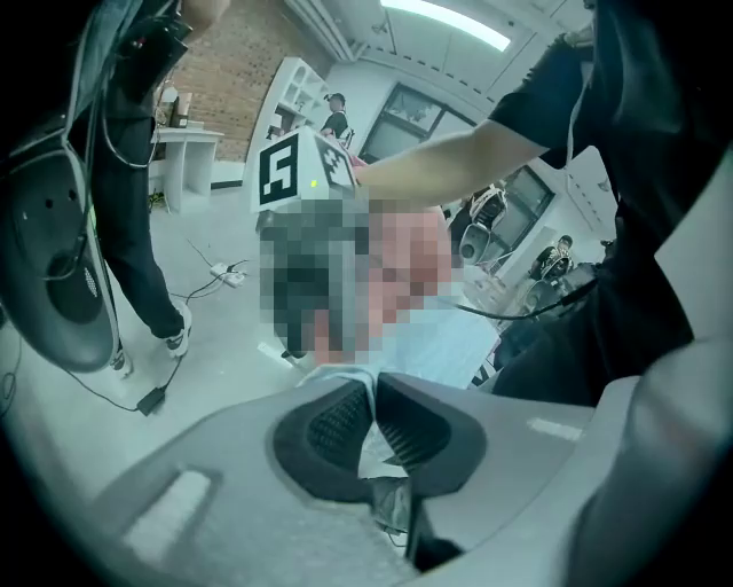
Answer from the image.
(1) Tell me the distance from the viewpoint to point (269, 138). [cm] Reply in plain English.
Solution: The depth at point (269, 138) is 169.6 cm.
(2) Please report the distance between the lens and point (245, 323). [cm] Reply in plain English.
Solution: The range from the camera to point (245, 323) is 78.4 cm.
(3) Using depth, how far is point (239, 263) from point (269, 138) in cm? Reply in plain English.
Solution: The actual distance between point (239, 263) and point (269, 138) is close to 199.0 cm.
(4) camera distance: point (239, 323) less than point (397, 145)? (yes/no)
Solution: Yes.
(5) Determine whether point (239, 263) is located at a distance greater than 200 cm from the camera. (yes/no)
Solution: No.
